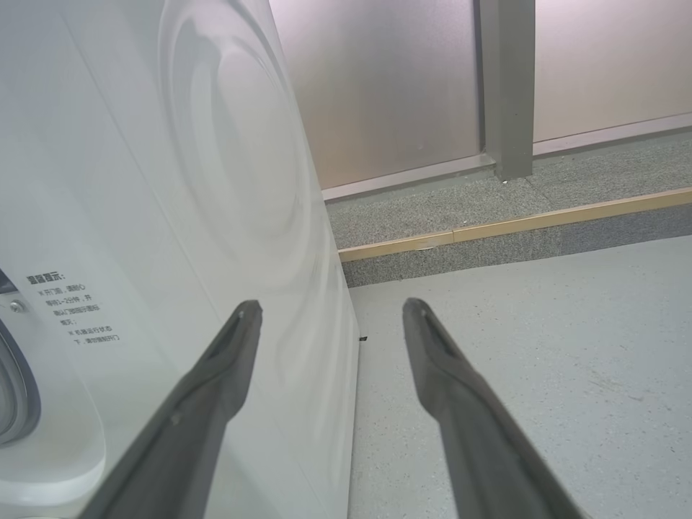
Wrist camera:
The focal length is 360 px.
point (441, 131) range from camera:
102.7 centimeters
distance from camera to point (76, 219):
15.5 centimeters
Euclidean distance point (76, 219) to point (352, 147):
96.0 centimeters
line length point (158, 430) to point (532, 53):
105.9 centimeters
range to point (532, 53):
84.9 centimeters
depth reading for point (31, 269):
16.9 centimeters
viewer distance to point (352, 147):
105.2 centimeters
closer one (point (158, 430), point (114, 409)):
Point (158, 430)
